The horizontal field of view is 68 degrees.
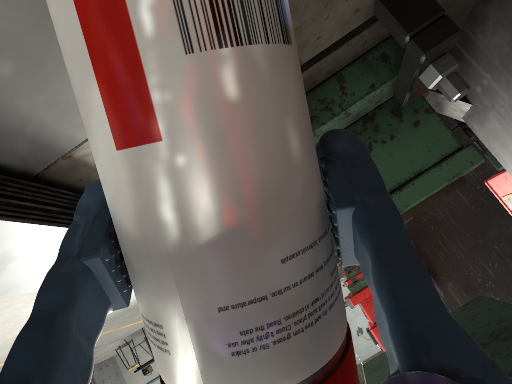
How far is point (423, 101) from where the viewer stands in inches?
15.34

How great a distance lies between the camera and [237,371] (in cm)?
9.5

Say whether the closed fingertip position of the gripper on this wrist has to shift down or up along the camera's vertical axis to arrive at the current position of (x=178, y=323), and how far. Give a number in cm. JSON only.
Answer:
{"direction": "down", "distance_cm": 3.4}

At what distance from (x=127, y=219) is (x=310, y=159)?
5.0 centimetres

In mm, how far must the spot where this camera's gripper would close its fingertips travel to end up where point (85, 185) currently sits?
220

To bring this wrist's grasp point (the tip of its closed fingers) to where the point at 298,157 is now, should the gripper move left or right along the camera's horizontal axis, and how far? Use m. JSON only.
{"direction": "right", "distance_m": 0.022}

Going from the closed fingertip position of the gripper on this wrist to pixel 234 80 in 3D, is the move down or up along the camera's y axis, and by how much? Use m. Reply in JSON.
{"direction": "up", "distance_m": 0.025}

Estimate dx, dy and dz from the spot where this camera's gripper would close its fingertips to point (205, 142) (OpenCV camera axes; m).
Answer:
(-0.001, -0.011, -0.051)

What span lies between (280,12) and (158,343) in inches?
3.66

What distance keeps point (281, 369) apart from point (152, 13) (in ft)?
0.293

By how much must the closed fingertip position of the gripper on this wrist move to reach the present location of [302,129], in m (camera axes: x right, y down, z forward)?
(0.023, -0.016, -0.036)

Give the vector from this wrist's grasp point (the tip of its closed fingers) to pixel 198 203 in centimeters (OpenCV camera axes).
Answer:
(-0.3, 0.3, -4.9)

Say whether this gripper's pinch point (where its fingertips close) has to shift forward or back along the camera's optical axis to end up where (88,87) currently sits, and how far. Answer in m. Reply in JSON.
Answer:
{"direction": "back", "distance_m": 0.047}

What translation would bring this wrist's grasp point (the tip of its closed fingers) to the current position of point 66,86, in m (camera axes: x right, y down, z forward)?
(-0.096, -0.059, 0.077)

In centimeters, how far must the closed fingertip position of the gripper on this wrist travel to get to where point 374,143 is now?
29.5

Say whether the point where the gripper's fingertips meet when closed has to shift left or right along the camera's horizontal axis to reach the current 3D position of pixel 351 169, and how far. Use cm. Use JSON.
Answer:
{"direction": "right", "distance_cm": 3.9}

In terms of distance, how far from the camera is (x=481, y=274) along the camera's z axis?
2.346 meters

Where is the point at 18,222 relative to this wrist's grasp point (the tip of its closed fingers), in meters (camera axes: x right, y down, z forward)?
(-0.136, 0.019, 0.097)

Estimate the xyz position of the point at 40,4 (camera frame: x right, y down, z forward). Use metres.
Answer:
(-0.094, -0.082, 0.165)

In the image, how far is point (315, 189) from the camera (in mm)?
103
